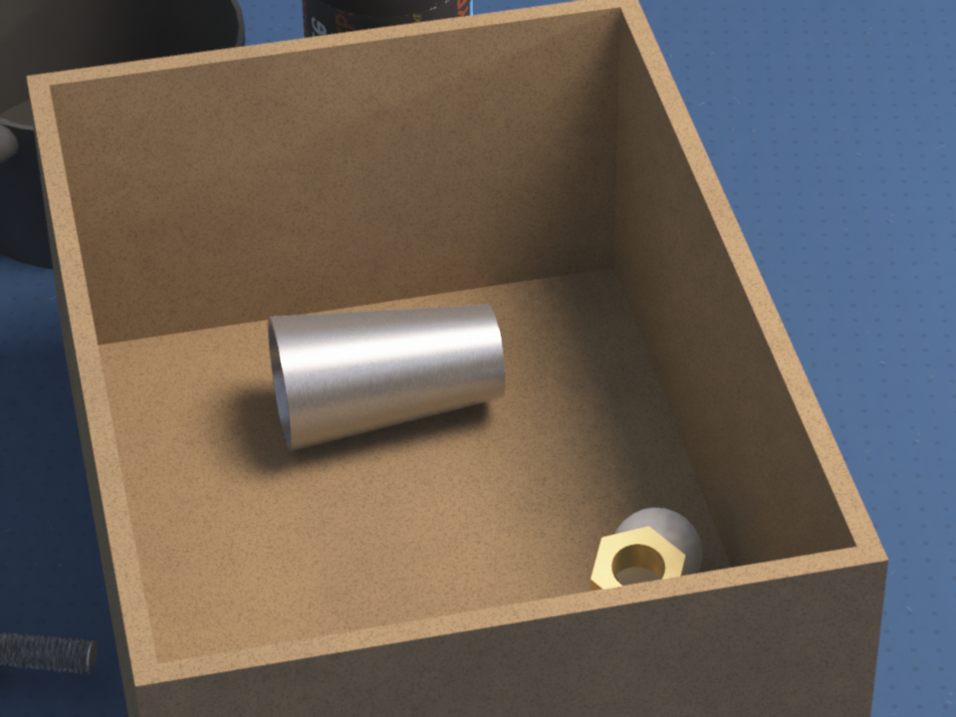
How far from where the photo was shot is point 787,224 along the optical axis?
1.615 m

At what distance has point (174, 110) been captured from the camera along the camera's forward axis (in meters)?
1.457

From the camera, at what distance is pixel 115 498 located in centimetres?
122.2

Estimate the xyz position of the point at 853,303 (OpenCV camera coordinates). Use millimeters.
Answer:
(196, -29, 1567)

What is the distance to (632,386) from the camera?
151.6 centimetres

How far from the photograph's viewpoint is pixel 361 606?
140.5 cm

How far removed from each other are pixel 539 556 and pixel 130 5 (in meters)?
0.441

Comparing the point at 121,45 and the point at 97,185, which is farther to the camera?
the point at 121,45

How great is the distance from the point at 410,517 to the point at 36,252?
279mm

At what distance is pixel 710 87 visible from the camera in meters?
1.708

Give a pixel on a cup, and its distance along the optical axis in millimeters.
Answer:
(380, 368), 1449 millimeters

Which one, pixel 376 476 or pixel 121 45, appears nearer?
pixel 376 476

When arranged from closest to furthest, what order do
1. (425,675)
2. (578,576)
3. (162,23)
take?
(425,675) → (578,576) → (162,23)

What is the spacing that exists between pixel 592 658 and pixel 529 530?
253mm

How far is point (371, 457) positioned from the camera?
1480 millimetres

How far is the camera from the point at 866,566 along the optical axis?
3.907 feet

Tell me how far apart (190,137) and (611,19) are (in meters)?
0.215

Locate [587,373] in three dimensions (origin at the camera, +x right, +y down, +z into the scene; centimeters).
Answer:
(5.5, 0.8, 152.4)
